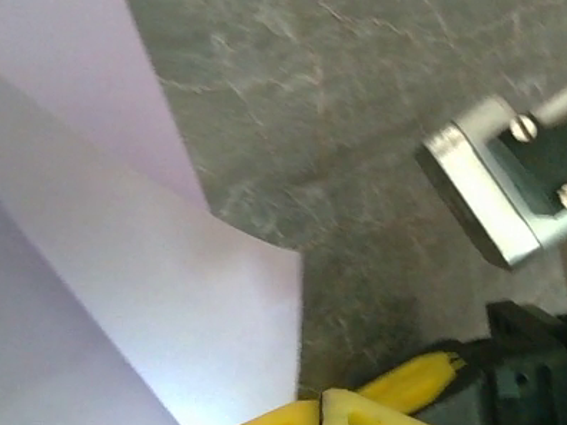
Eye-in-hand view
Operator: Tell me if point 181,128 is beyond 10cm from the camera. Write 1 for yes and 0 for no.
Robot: 1
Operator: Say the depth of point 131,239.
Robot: 14.2cm
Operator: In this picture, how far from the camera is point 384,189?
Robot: 19.3cm
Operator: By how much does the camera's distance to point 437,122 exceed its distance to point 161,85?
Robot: 6.2cm
